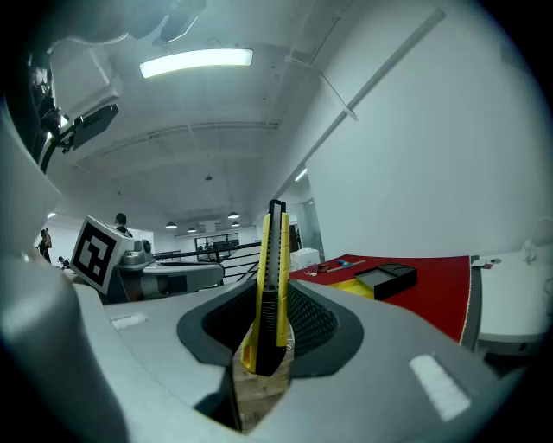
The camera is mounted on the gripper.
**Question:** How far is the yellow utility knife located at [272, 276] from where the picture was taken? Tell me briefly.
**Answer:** The distance from the camera to the yellow utility knife located at [272, 276] is 0.113m.

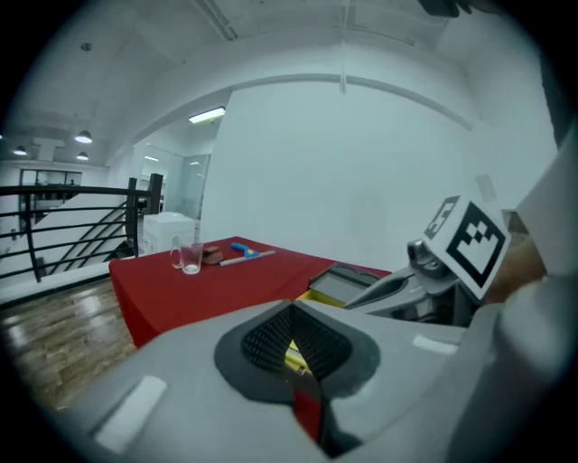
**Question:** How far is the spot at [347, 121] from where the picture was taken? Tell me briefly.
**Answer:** The distance from the camera to the spot at [347, 121] is 0.781m.

